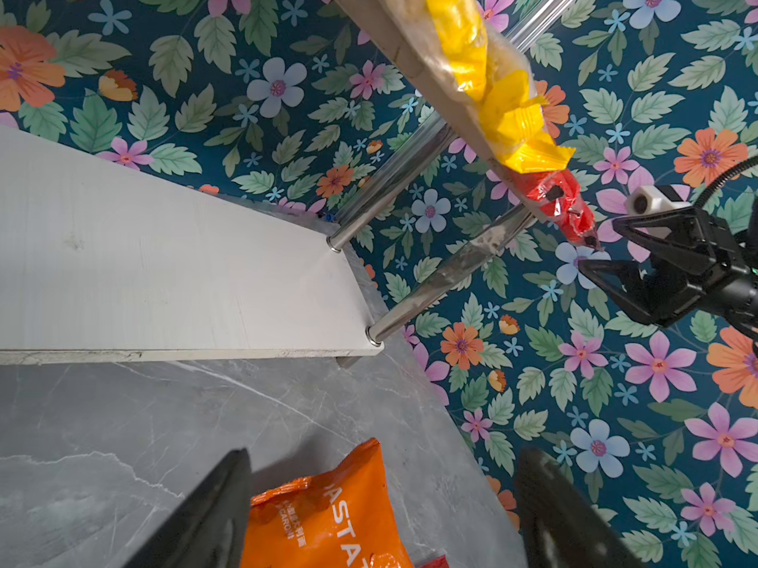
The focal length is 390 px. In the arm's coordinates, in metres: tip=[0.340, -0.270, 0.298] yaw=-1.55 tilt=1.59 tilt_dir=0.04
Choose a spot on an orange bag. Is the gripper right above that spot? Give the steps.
Orange bag: pixel (324, 542)
Where the gripper would land: below the picture
Error right in the picture ~ 0.139 m
Error up in the picture ~ 0.127 m
Picture right, in the arm's axes = (cos(yaw), sin(yaw)) = (cos(-1.55), sin(-1.55)) = (0.021, -1.000)
Picture up, in the arm's axes = (-sin(yaw), cos(yaw)) = (1.000, 0.021)
Move = error right * picture right + error up * picture up = 0.139 * (0.021, -1.000) + 0.127 * (1.000, 0.021) = (0.130, -0.136) m
Target = tip + move = (0.340, -0.270) + (0.130, -0.136) = (0.470, -0.406) m
Length of the move = sqrt(0.130**2 + (-0.136)**2) = 0.188 m
Lined up (within 0.02 m)? 0.188 >= 0.02, so no
